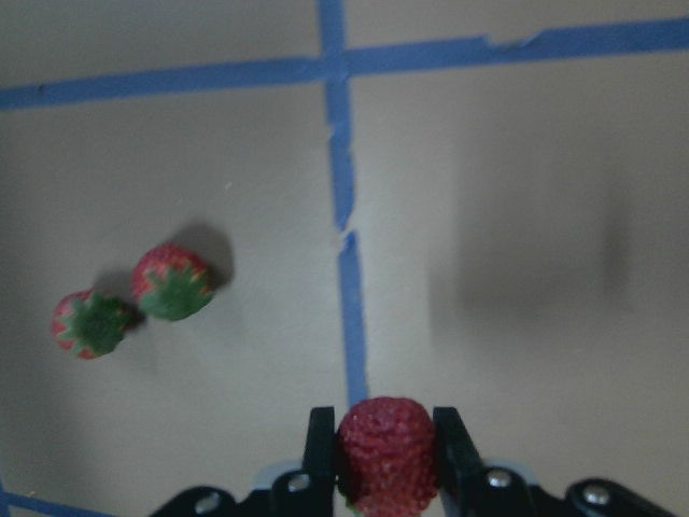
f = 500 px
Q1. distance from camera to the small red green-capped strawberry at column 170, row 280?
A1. 20.1 cm

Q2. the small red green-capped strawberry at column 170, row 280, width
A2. 3.1 cm

